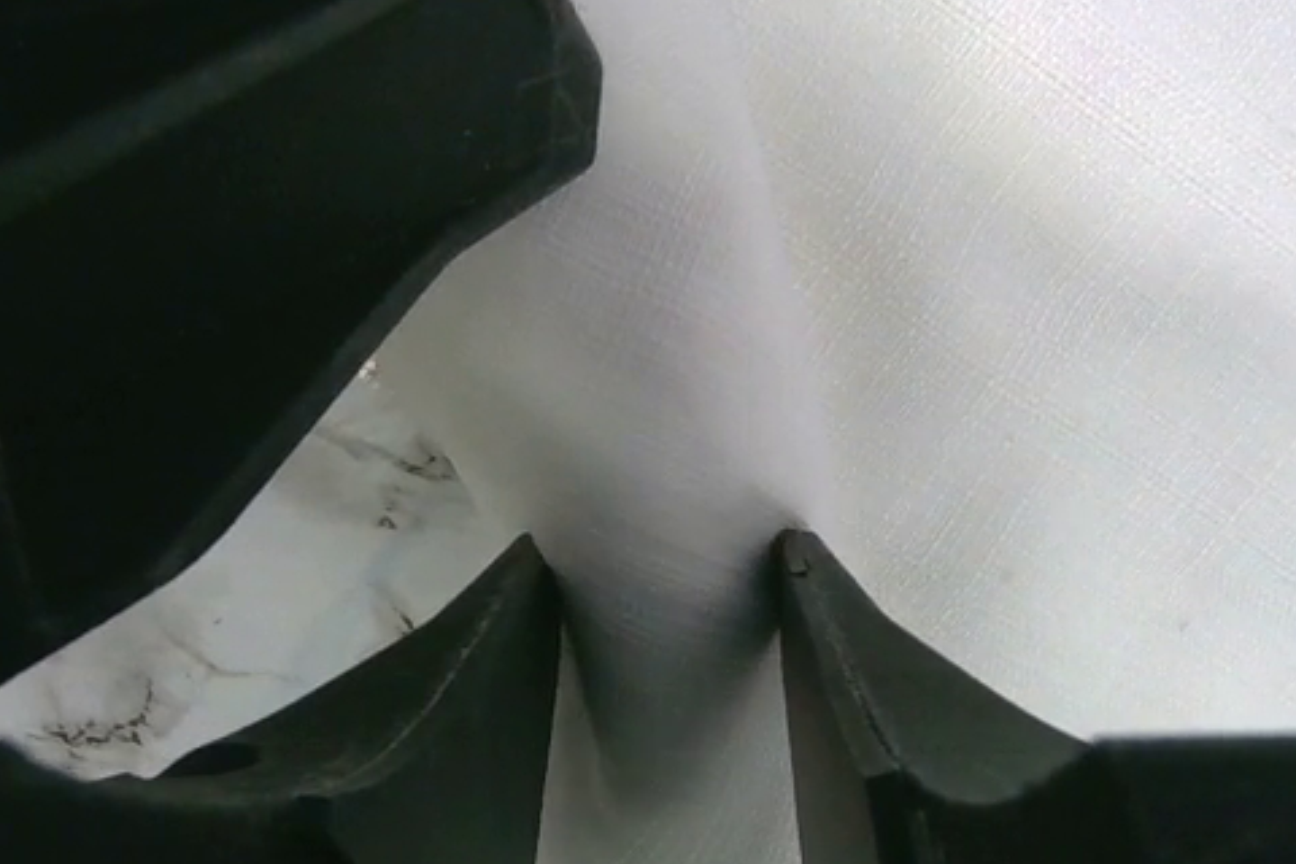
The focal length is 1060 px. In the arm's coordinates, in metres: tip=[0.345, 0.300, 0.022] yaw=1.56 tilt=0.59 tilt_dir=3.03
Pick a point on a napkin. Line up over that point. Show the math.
Napkin: at (1111, 225)
Spot straight below the gripper: (668, 558)
Error right in the image ≈ 0.063 m
Error up in the image ≈ 0.045 m
Image right, in the arm's axes = (cos(yaw), sin(yaw)) = (cos(1.56), sin(1.56)) = (0.011, 1.000)
Image up, in the arm's axes = (-sin(yaw), cos(yaw)) = (-1.000, 0.011)
Move = error right * image right + error up * image up = 0.063 * (0.011, 1.000) + 0.045 * (-1.000, 0.011) = (-0.044, 0.063) m
Target = tip + move = (0.345, 0.300) + (-0.044, 0.063) = (0.301, 0.363) m
Length of the move = sqrt((-0.044)^2 + 0.063^2) = 0.077 m
Lined up before the move (within 0.02 m)? 0.077 >= 0.02, so no
